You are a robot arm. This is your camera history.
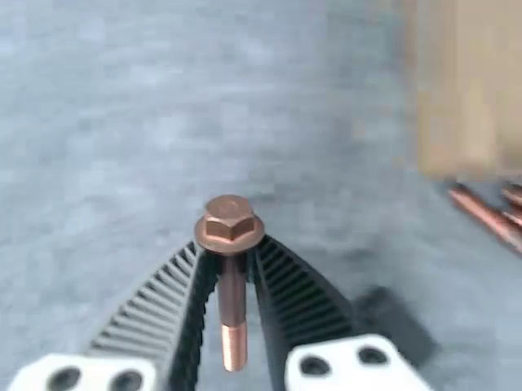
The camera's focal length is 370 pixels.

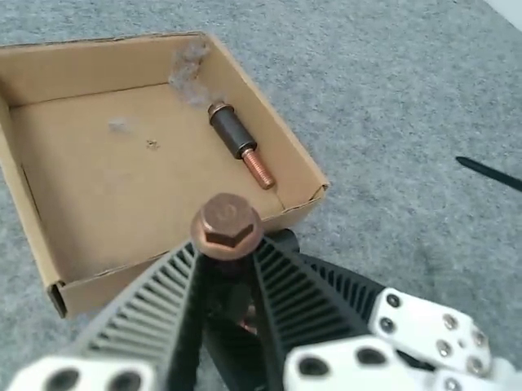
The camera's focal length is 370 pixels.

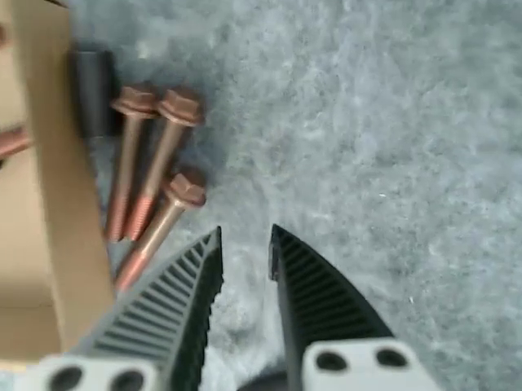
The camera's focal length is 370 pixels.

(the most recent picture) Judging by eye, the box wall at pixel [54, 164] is 16.5 cm from the camera.
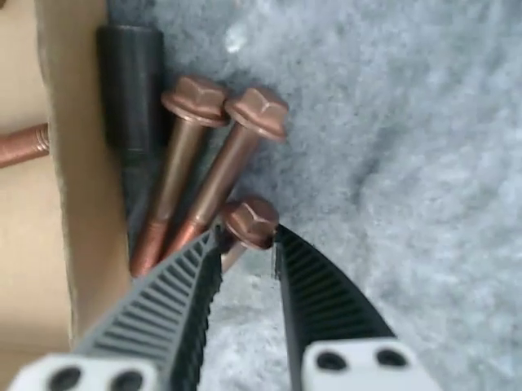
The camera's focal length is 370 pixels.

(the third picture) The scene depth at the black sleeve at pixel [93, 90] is 17.1 cm.
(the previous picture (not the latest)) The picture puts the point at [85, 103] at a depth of 17.3 cm.
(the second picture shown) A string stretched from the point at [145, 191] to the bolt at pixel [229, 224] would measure 15.2 cm.
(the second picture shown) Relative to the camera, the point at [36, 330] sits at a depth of 18.1 cm.
